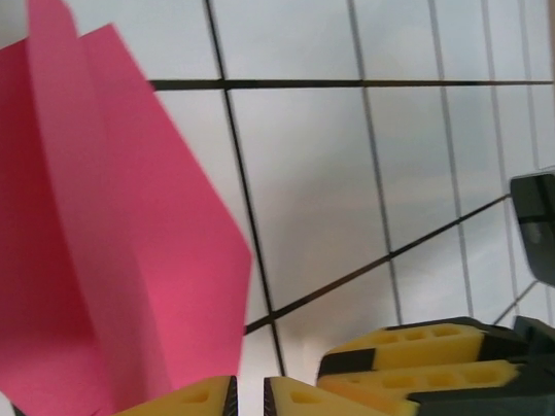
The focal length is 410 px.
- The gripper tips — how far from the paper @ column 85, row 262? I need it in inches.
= 2.7
